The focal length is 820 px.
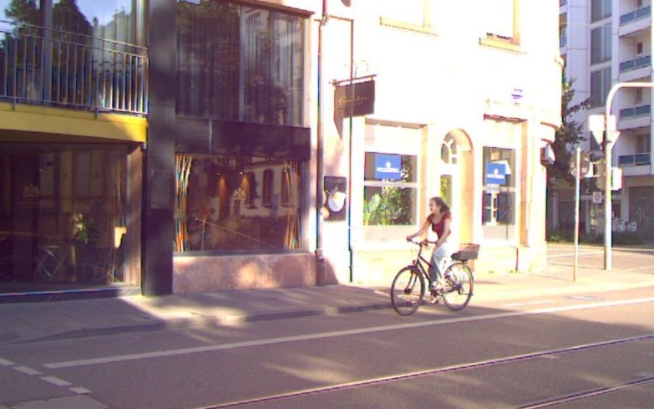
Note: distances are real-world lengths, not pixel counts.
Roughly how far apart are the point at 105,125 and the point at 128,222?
5.40 ft

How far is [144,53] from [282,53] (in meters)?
3.13

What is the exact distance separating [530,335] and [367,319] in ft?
7.59

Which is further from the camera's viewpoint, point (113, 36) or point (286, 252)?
point (286, 252)

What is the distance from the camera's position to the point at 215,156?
17697 mm

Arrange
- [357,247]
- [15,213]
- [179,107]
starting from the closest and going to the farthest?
[179,107] < [357,247] < [15,213]

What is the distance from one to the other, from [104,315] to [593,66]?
49.6m

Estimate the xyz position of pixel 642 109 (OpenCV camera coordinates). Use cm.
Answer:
(1835, -527, 4754)

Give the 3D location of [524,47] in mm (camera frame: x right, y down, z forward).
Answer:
(4685, -3595, 19451)

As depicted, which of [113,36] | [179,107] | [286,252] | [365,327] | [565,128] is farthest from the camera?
[565,128]

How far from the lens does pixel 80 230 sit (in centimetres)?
1618

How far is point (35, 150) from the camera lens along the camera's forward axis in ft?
58.9

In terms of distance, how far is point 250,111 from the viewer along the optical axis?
14.9m

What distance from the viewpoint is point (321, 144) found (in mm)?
15554

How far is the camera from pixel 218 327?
1018 cm

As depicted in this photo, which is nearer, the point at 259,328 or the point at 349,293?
the point at 259,328

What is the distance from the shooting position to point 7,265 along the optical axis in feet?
49.9

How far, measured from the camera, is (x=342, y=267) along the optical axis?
1590 centimetres

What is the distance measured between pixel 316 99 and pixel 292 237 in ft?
8.25

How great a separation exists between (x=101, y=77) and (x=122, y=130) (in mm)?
974

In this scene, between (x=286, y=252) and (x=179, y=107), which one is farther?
(x=286, y=252)

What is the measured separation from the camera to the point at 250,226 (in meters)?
16.9

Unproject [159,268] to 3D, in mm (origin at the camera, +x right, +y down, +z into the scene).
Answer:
(-2714, 999, 13368)
